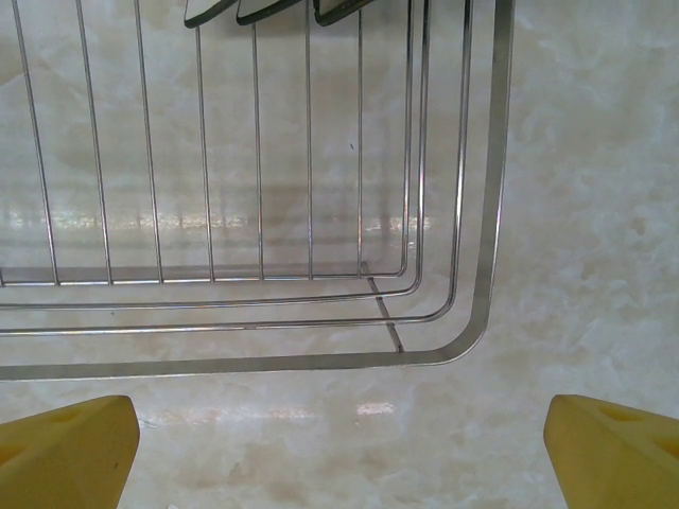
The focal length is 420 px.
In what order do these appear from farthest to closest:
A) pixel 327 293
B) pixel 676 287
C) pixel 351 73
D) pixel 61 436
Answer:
pixel 676 287
pixel 327 293
pixel 351 73
pixel 61 436

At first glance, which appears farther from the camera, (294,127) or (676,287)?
(676,287)

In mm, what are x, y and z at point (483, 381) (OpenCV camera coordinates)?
(108, 92, 311)

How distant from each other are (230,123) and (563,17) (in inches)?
8.82

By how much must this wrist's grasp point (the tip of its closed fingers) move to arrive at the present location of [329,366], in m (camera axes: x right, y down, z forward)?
(-0.005, 0.010, 0.084)

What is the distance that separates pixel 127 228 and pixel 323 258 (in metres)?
0.13

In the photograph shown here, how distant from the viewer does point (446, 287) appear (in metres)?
0.29

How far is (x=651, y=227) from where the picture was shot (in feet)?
0.99

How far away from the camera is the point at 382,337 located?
0.30 metres

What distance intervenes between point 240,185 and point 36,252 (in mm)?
136

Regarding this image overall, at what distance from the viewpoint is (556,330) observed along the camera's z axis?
30.9 cm

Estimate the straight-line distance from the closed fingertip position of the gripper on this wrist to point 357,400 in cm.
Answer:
22.2

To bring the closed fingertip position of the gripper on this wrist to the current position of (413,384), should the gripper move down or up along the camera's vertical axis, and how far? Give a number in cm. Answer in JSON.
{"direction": "down", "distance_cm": 5.7}

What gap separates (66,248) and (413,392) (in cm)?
25.5

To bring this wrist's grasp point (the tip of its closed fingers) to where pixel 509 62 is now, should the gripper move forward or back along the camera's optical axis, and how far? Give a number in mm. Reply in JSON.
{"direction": "forward", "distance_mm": 64}

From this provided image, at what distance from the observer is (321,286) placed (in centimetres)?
28.5

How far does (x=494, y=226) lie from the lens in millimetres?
171

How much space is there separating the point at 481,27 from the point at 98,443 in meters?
0.29

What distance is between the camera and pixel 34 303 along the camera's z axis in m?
0.27

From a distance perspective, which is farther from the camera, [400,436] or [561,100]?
[400,436]

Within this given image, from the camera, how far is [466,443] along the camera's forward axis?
12.62 inches

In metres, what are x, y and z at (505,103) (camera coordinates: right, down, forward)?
(0.064, -0.060, 0.161)

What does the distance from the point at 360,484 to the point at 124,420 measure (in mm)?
275

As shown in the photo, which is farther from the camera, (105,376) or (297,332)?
(297,332)

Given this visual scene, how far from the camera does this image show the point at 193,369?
0.565ft

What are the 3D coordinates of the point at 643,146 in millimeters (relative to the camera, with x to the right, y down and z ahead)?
(212, -78, 288)

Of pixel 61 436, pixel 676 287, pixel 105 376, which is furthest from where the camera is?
pixel 676 287
